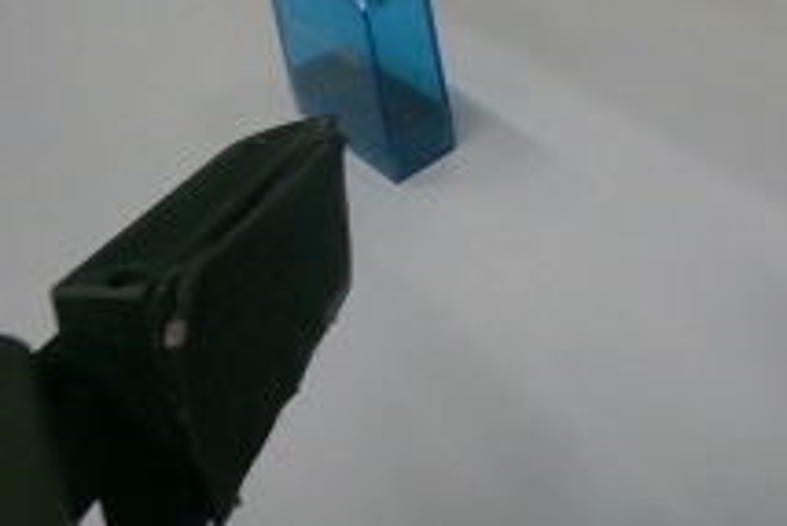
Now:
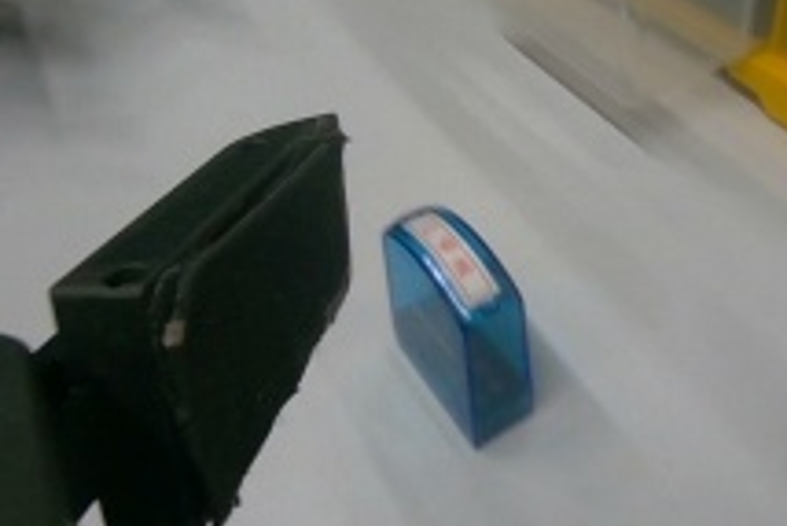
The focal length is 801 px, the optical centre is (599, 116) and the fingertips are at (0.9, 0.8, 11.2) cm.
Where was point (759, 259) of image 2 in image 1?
[676, 11]
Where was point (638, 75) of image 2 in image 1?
out of view
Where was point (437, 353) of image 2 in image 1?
[348, 97]
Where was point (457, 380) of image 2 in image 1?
[370, 119]
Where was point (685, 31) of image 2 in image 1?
out of view
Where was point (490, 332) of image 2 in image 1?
[393, 31]
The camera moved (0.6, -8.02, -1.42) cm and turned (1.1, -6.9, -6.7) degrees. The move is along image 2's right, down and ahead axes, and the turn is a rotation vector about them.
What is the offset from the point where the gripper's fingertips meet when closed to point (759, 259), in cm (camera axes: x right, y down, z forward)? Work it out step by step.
Match in image 1: (676, 11)
Lens distortion: small
With the camera's turn undone = (676, 11) rotated by (-1.1, 6.9, 6.7) degrees = (786, 40)
Parallax in y = 40 - 259 = -219 px
Pixels from centre = 40 - 116 = -76 px
Depth = (focal length * move down - pixels from centre * move ahead) / parallax = (801 * (-8.02) - (-76) * (-1.42)) / (-219) = (-6424.02 - 107.92) / (-219) = -6531.94 / (-219) = 29.8 cm
Right of the camera = (x - centre x) * depth / focal length = (759 - 599) * 29.8 / 801 = 6.0 cm
Down from the camera = (y - centre y) * depth / focal length = (259 - 116) * 29.8 / 801 = 5.3 cm
From the fingertips = (right, down, depth) - fingertips = (6.0, 5.3, 29.8) - (0.9, 0.8, 11.2) = (5.1, 4.5, 18.6) cm
Between the fingers? no
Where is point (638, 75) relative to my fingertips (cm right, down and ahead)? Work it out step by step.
Match in image 1: out of view, so can't triangulate
Depth by eye ≈ 32.5 cm
Right of the camera = (x - centre x) * depth / focal length = (638 - 599) * 32.5 / 801 = 1.6 cm
Down from the camera = (y - centre y) * depth / focal length = (75 - 116) * 32.5 / 801 = -1.7 cm
From the fingertips = (right, down, depth) - fingertips = (1.6, -1.7, 32.5) - (0.9, 0.8, 11.2) = (0.7, -2.5, 21.3) cm
Between the fingers? no
